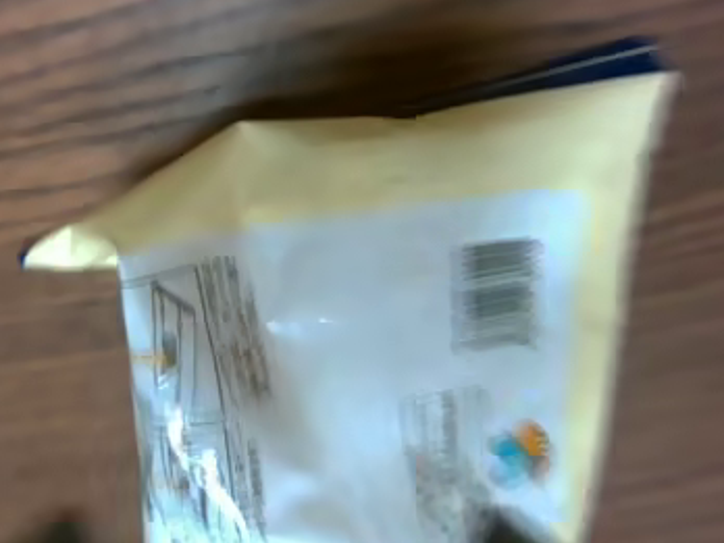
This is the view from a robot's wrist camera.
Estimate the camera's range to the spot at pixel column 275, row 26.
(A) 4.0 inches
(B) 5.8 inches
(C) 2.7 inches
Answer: B
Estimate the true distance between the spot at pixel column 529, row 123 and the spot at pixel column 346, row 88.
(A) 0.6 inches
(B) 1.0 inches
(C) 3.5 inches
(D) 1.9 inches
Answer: D
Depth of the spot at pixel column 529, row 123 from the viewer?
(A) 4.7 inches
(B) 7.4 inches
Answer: A
